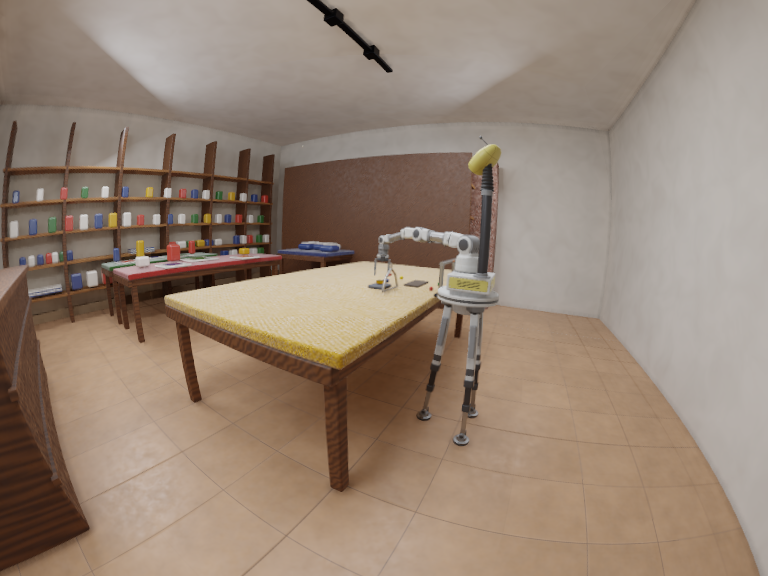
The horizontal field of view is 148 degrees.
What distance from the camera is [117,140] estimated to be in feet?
10.05

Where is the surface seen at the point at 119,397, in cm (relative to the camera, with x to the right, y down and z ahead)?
(-195.5, 80.9, 147.3)

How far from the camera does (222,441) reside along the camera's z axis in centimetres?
136.6

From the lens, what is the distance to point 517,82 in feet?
9.69

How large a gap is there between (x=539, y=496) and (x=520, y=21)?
11.751 feet

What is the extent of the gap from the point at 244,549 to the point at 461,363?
230.2cm

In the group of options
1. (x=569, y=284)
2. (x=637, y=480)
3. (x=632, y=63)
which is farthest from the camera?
(x=569, y=284)

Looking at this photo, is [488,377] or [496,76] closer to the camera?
[488,377]

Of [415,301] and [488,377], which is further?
[488,377]

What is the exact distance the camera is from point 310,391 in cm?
205.1

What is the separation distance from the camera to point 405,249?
4.72 metres

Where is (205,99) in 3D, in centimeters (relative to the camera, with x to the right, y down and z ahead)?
(-281.2, -297.0, 343.0)

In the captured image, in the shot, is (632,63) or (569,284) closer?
(632,63)

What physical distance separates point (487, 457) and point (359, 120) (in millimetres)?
5567

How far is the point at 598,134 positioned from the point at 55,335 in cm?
864.4

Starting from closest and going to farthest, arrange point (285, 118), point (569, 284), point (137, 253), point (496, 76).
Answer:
1. point (496, 76)
2. point (137, 253)
3. point (569, 284)
4. point (285, 118)

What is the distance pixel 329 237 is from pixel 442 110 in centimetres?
302.1

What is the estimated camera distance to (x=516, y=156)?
14.590 ft

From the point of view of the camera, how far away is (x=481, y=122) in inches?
180.66

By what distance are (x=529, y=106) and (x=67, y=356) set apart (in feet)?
22.10

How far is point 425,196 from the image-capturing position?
14.542 ft

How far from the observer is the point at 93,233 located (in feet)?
9.65

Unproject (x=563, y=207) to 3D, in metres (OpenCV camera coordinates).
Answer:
(3.018, -1.353, 4.248)
